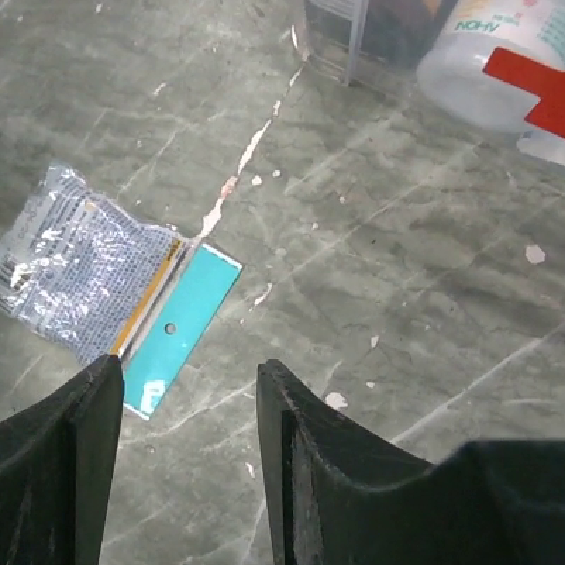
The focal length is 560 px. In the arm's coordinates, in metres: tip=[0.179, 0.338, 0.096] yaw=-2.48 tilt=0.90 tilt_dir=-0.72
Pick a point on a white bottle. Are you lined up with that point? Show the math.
White bottle: at (492, 17)
Where the gripper would land, going straight down: (250, 341)
Error right in the image ≈ 0.082 m
Error up in the image ≈ 0.106 m
Image right, in the arm's axes = (cos(yaw), sin(yaw)) = (cos(-2.48), sin(-2.48)) = (-0.789, -0.614)
Image up, in the arm's axes = (-sin(yaw), cos(yaw)) = (0.614, -0.789)
Move = error right * image right + error up * image up = 0.082 * (-0.789, -0.614) + 0.106 * (0.614, -0.789) = (0.000, -0.134) m
Goal = tip + move = (0.179, 0.338) + (0.000, -0.134) = (0.179, 0.204) m
Distance to move = sqrt(0.000^2 + (-0.134)^2) = 0.134 m
Lined up (within 0.02 m)? 0.134 >= 0.02, so no
